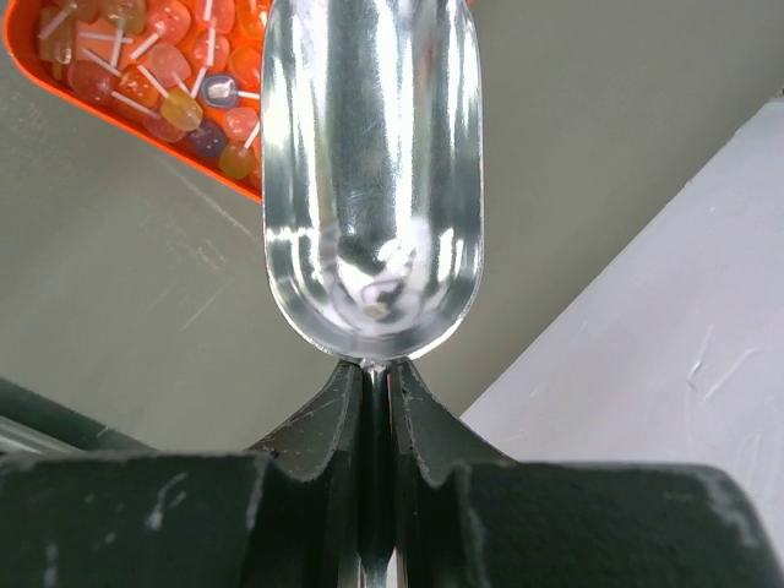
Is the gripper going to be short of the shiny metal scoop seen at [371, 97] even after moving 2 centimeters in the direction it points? yes
